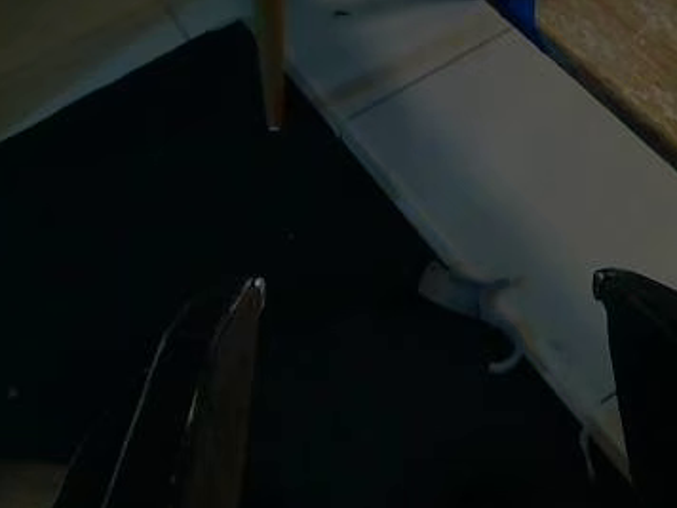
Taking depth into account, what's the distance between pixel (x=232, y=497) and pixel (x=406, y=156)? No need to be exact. ~0.96 meters.
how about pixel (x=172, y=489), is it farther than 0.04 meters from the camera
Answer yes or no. Yes.
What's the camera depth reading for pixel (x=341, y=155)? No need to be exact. ~1.05 meters.
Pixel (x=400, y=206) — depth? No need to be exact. ~0.99 meters.
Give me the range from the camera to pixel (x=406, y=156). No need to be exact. ~1.03 meters.
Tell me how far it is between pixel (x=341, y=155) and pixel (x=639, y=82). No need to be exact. ~0.88 meters.
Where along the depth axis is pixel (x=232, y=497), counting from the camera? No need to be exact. ~0.09 meters.
